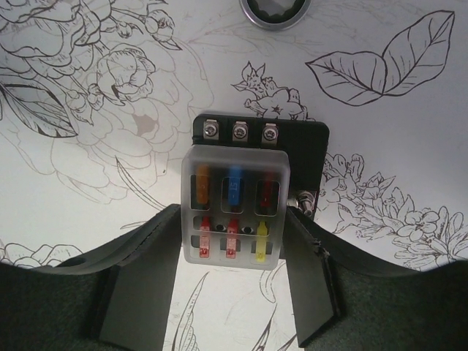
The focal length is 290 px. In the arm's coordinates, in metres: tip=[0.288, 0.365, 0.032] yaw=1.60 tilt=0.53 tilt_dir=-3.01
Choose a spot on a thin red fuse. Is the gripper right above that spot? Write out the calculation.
Thin red fuse: pixel (232, 227)
Spot straight below the gripper: (225, 211)
Gap right in the image: about 0.005 m
Gap up in the image: about -0.002 m
Image right, in the arm's axes = (cos(yaw), sin(yaw)) = (cos(1.60), sin(1.60)) = (-0.029, 1.000)
Image up, in the arm's axes = (-sin(yaw), cos(yaw)) = (-1.000, -0.029)
Move = gap right * image right + gap up * image up = 0.005 * (-0.029, 1.000) + (-0.002) * (-1.000, -0.029) = (0.002, 0.005) m
Target = tip + move = (0.288, 0.365) + (0.002, 0.005) = (0.290, 0.370) m
Distance to move = sqrt(0.002^2 + 0.005^2) = 0.005 m
Lined up (within 0.02 m)? 0.005 < 0.02, so yes
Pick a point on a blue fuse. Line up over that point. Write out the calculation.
Blue fuse: pixel (235, 171)
Spot straight below the gripper: (225, 211)
Gap right in the image: about 0.006 m
Gap up in the image: about 0.026 m
Image right, in the arm's axes = (cos(yaw), sin(yaw)) = (cos(1.60), sin(1.60)) = (-0.029, 1.000)
Image up, in the arm's axes = (-sin(yaw), cos(yaw)) = (-1.000, -0.029)
Move = gap right * image right + gap up * image up = 0.006 * (-0.029, 1.000) + 0.026 * (-1.000, -0.029) = (-0.026, 0.005) m
Target = tip + move = (0.288, 0.365) + (-0.026, 0.005) = (0.262, 0.370) m
Distance to move = sqrt((-0.026)^2 + 0.005^2) = 0.026 m
Already lined up (within 0.02 m)? 0.026 >= 0.02, so no
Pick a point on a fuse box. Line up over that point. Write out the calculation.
Fuse box: pixel (235, 186)
Spot straight below the gripper: (225, 211)
Gap right in the image: about 0.007 m
Gap up in the image: about 0.019 m
Image right, in the arm's axes = (cos(yaw), sin(yaw)) = (cos(1.60), sin(1.60)) = (-0.029, 1.000)
Image up, in the arm's axes = (-sin(yaw), cos(yaw)) = (-1.000, -0.029)
Move = gap right * image right + gap up * image up = 0.007 * (-0.029, 1.000) + 0.019 * (-1.000, -0.029) = (-0.019, 0.006) m
Target = tip + move = (0.288, 0.365) + (-0.019, 0.006) = (0.269, 0.371) m
Distance to move = sqrt((-0.019)^2 + 0.006^2) = 0.01992 m
Already lined up (within 0.02 m)? 0.01992 < 0.02, so yes
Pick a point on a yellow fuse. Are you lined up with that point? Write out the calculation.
Yellow fuse: pixel (262, 230)
Spot straight below the gripper: (225, 211)
Gap right in the image: about 0.019 m
Gap up in the image: about -0.005 m
Image right, in the arm's axes = (cos(yaw), sin(yaw)) = (cos(1.60), sin(1.60)) = (-0.029, 1.000)
Image up, in the arm's axes = (-sin(yaw), cos(yaw)) = (-1.000, -0.029)
Move = gap right * image right + gap up * image up = 0.019 * (-0.029, 1.000) + (-0.005) * (-1.000, -0.029) = (0.004, 0.019) m
Target = tip + move = (0.288, 0.365) + (0.004, 0.019) = (0.292, 0.384) m
Distance to move = sqrt(0.004^2 + 0.019^2) = 0.019 m
Lined up (within 0.02 m)? 0.019 < 0.02, so yes
